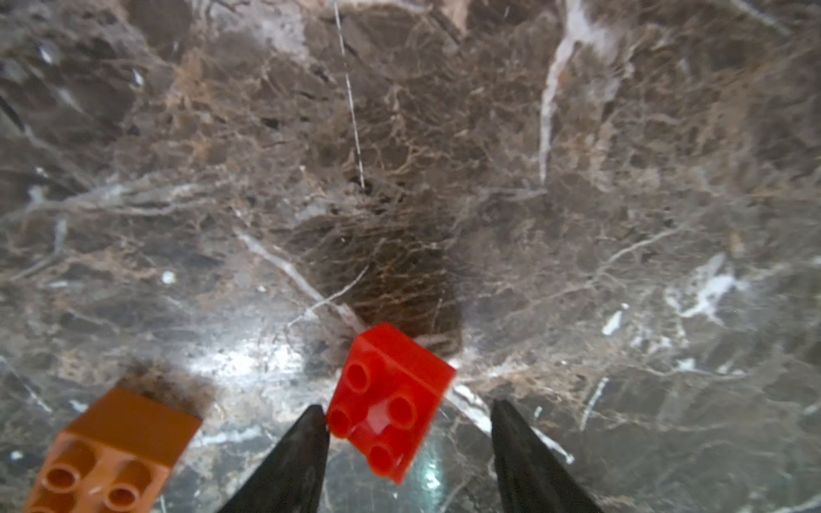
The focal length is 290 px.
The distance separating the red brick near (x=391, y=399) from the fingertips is 15 mm.
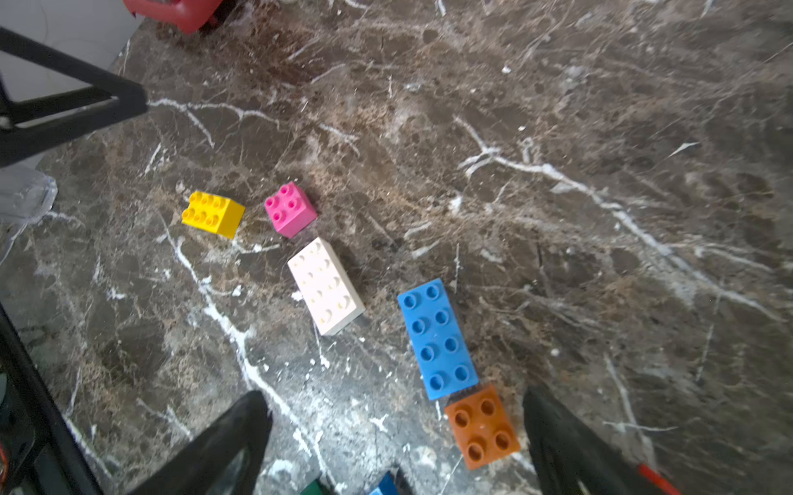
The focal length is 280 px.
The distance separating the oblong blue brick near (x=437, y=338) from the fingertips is 86 mm.
